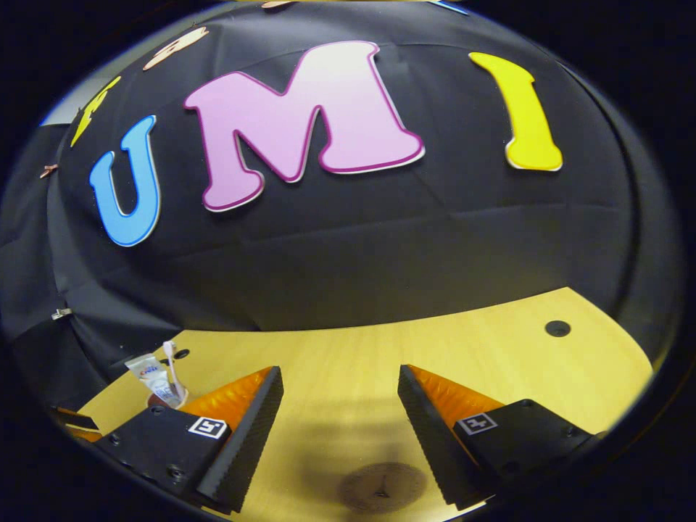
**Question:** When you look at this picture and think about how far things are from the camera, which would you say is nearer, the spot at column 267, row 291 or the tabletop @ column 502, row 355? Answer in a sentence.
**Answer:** In the depth comparison of the spot at column 267, row 291 and the tabletop @ column 502, row 355, the closer one is the tabletop @ column 502, row 355.

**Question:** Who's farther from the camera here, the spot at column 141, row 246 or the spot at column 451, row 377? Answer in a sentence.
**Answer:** Given the spot at column 141, row 246 and the spot at column 451, row 377, the farther one from the lens is the spot at column 141, row 246.

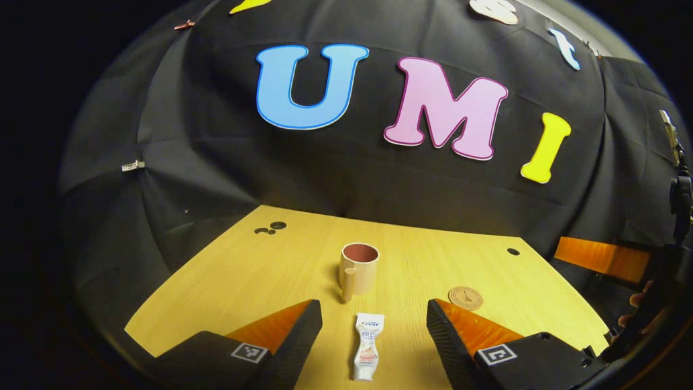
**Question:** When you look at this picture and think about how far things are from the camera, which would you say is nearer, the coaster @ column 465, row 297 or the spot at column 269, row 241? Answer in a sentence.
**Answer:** In the depth comparison of the coaster @ column 465, row 297 and the spot at column 269, row 241, the closer one is the coaster @ column 465, row 297.

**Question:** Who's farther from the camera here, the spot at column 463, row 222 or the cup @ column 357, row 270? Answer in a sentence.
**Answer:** Given the spot at column 463, row 222 and the cup @ column 357, row 270, the farther one from the lens is the spot at column 463, row 222.

